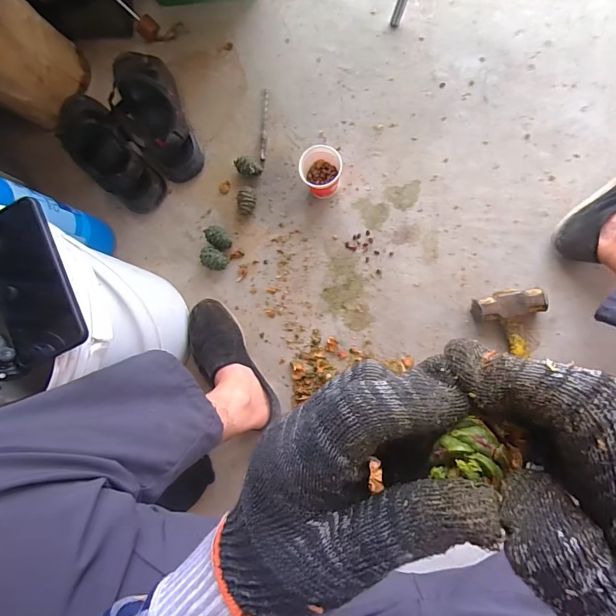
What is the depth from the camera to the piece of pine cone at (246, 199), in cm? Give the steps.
Edge pixels: (246, 186), (246, 215)
True size parallel to the image plane ≈ 5.5 cm
Size in pixels = 215 - 186 = 29 px
Focal length ≈ 380 px
Distance from the camera = focal length * true size / size in pixels = 380 * 5.5 / 29 = 72.1 cm
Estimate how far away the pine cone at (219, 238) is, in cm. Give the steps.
Edge pixels: (208, 226), (228, 249)
True size parallel to the image plane ≈ 5.7 cm
Size in pixels = sqrt((228 - 208)^2 + (249 - 226)^2) = 30 px
Distance from the camera = focal length * true size / size in pixels = 380 * 5.7 / 30 = 72.2 cm
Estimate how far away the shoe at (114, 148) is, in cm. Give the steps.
Edge pixels: (65, 102), (153, 210)
True size parallel to the image plane ≈ 27.2 cm
Size in pixels = sqrt((153 - 65)^2 + (210 - 102)^2) = 139 px
Distance from the camera = focal length * true size / size in pixels = 380 * 27.2 / 139 = 74.4 cm
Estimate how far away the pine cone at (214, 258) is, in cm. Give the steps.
Edge pixels: (200, 252), (227, 265)
True size parallel to the image plane ≈ 5.6 cm
Size in pixels = sqrt((227 - 200)^2 + (265 - 252)^2) = 30 px
Distance from the camera = focal length * true size / size in pixels = 380 * 5.6 / 30 = 70.9 cm
